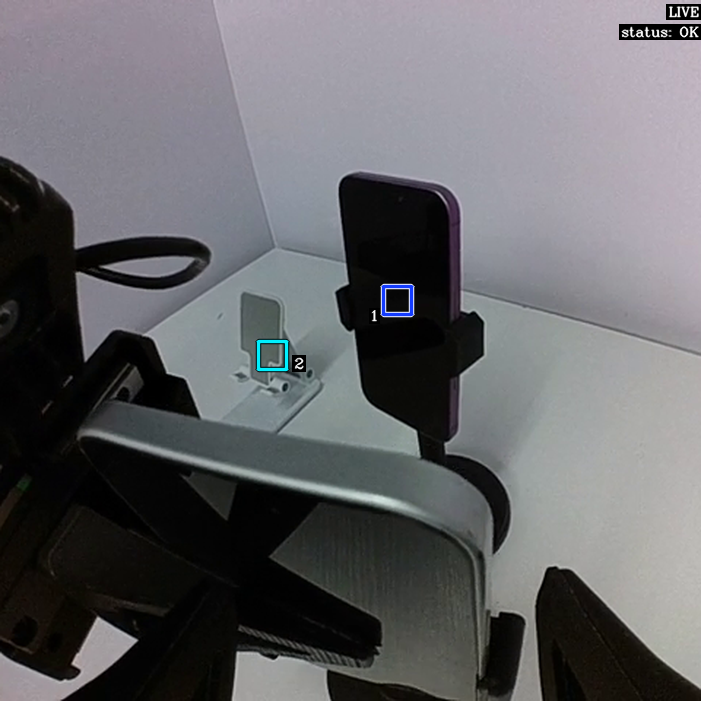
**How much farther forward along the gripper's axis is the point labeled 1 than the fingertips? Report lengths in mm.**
177 mm from the fingertips.

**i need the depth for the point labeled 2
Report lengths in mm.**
The depth is 484 mm.

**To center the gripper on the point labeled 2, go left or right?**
Looks like left.

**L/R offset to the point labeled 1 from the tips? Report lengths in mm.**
Just about 10 mm right.

